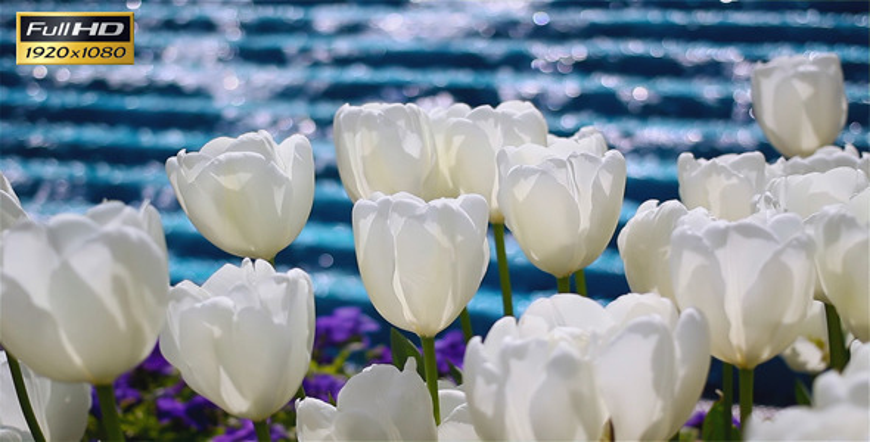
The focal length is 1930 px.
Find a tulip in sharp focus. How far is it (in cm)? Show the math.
Location: (242, 336)
Opposite edges: (196, 391), (298, 270)
Size in pixels = √((298 - 196)² + (391 - 270)²) = 158 px
Actual size ≈ 6.5 cm
Depth = focal length · actual size / size in pixels = 1930 · 6.5 / 158 = 79.4 cm
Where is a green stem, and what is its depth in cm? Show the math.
Location: (503, 268)
Opposite edges: (497, 224), (509, 316)
Size in pixels = √((509 - 497)² + (316 - 224)²) = 93 px
Actual size ≈ 4.5 cm
Depth = focal length · actual size / size in pixels = 1930 · 4.5 / 93 = 93.4 cm
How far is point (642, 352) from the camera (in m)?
0.718
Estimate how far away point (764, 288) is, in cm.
76.7
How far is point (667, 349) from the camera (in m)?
0.724
